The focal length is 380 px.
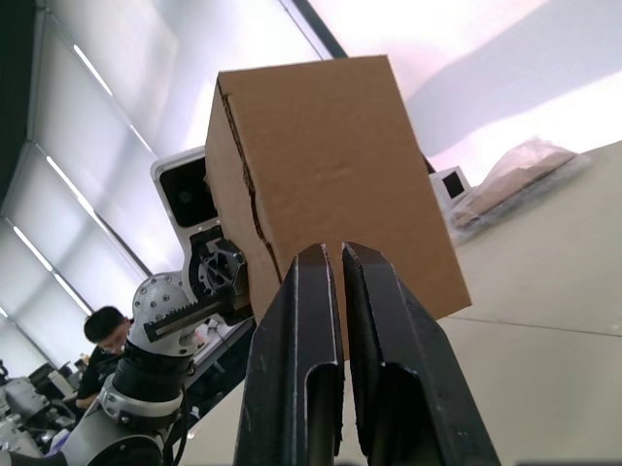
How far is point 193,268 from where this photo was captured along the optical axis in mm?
247

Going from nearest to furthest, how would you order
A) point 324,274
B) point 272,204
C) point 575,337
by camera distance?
point 324,274
point 272,204
point 575,337

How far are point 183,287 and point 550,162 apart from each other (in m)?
0.543

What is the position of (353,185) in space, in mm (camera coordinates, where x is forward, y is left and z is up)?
(123, -14, 14)

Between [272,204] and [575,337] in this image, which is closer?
[272,204]

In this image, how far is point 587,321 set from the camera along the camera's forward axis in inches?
11.38

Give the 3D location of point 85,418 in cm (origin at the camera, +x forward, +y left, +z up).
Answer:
(30.1, 18.0, -15.1)

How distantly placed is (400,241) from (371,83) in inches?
2.12

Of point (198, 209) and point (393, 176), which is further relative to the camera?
point (198, 209)

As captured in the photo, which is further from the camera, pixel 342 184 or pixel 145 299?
pixel 145 299

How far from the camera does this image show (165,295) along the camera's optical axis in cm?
29.4

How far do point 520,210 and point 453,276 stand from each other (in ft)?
1.488

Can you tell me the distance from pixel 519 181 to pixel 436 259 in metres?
0.525

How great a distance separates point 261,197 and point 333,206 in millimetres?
23

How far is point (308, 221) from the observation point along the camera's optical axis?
0.117m

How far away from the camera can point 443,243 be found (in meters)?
0.131

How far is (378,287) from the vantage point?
0.071 meters

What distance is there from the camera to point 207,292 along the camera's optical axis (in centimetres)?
23.6

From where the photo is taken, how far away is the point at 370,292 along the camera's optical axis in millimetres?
70

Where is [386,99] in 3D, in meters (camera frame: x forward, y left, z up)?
(0.129, -0.026, 0.044)

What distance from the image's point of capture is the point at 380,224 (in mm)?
124

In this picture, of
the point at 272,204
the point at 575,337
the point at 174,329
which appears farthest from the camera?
the point at 575,337

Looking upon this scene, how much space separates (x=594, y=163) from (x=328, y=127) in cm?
52.8
